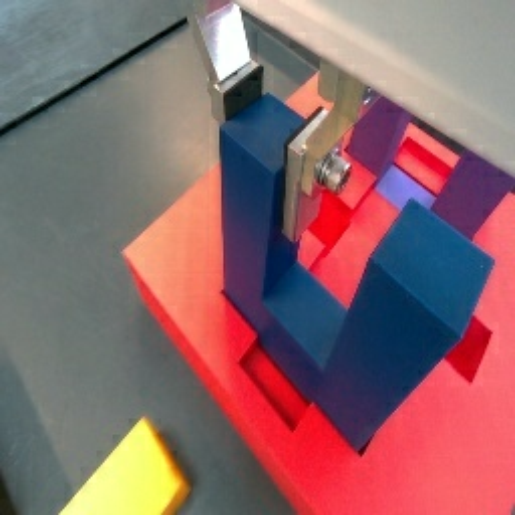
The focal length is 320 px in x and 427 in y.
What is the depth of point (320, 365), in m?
0.16
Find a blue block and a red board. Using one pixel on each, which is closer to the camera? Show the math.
Blue block: at (417, 296), depth: about 9.9 cm
Red board: at (449, 447), depth: about 16.1 cm
Compare the depths: 9.9 < 16.1
Answer: blue block
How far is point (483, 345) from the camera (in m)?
0.19
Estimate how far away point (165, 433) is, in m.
0.21
